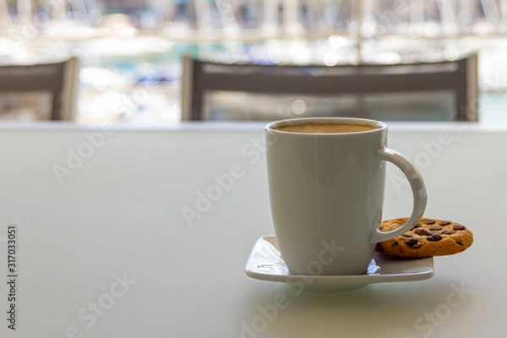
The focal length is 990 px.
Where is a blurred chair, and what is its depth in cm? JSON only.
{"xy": [331, 92], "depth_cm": 162.3}
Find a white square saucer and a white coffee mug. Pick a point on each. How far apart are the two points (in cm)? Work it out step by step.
White square saucer: at (375, 274), depth ≈ 76.0 cm
White coffee mug: at (333, 192), depth ≈ 75.6 cm
Difference across the image ≈ 7.1 cm
Depth difference = 76.0 − 75.6 = 0.4 cm
Straight-line distance = √(difference across the image² + depth difference²) = √(7.1² + 0.4²) = 7.1 cm
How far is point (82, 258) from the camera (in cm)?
84.6
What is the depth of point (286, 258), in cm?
78.4
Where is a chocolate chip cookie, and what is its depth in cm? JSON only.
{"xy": [426, 238], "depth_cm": 78.5}
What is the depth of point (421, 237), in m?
0.790
